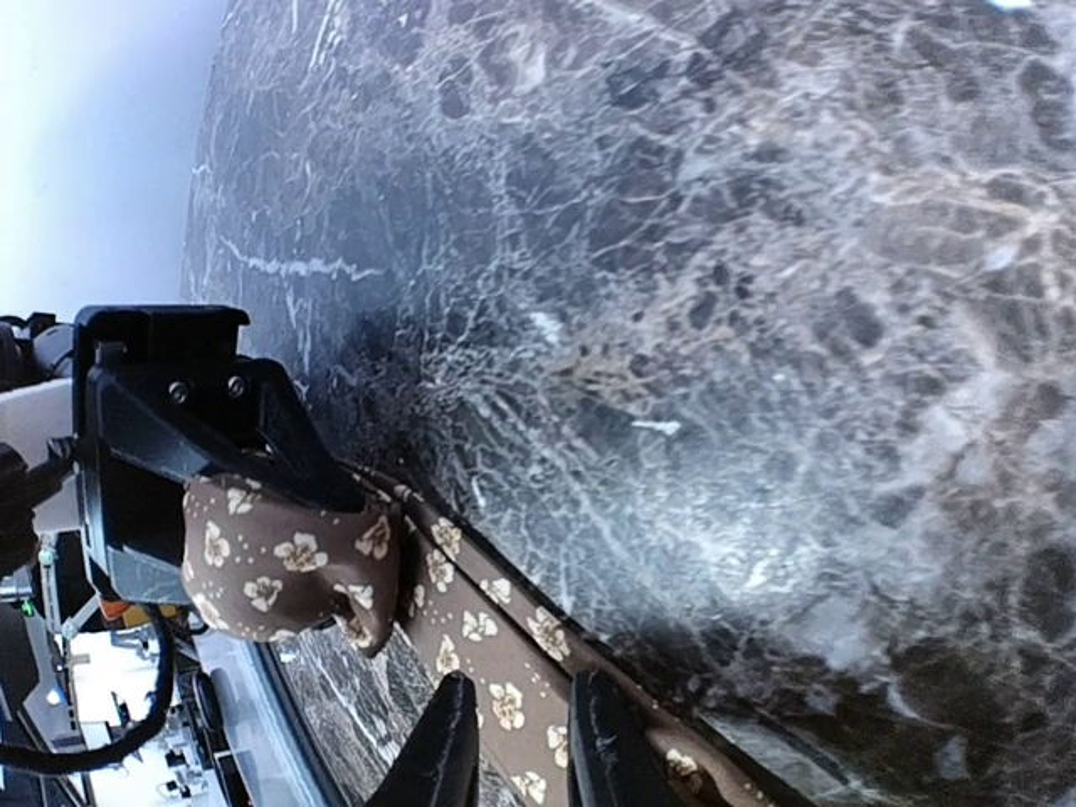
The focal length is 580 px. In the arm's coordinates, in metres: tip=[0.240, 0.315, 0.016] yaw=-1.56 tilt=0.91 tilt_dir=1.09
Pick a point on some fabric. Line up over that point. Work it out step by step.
Fabric: pixel (274, 567)
Spot straight below the gripper: (558, 680)
Gap right in the image ≈ -0.051 m
Gap up in the image ≈ 0.017 m
Image right, in the arm's axes = (cos(yaw), sin(yaw)) = (cos(-1.56), sin(-1.56)) = (0.011, -1.000)
Image up, in the arm's axes = (-sin(yaw), cos(yaw)) = (1.000, 0.011)
Move = gap right × image right + gap up × image up = -0.051 × (0.011, -1.000) + 0.017 × (1.000, 0.011) = (0.016, 0.051) m
New position = tip + move = (0.240, 0.315) + (0.016, 0.051) = (0.256, 0.366) m
Distance to move = √(0.016² + 0.051²) = 0.053 m
Already lined up (within 0.02 m)? 0.053 ≥ 0.02, so no
